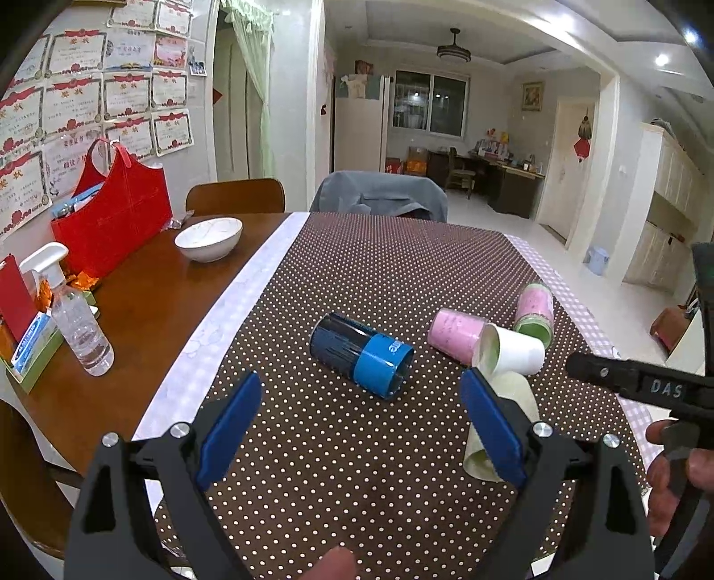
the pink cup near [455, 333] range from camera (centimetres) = 33
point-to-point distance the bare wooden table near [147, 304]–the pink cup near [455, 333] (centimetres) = 54
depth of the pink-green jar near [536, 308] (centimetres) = 36
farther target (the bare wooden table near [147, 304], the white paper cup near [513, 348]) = bare wooden table
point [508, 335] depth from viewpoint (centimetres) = 30
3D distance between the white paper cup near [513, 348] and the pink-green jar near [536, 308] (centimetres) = 11
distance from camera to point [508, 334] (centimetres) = 30
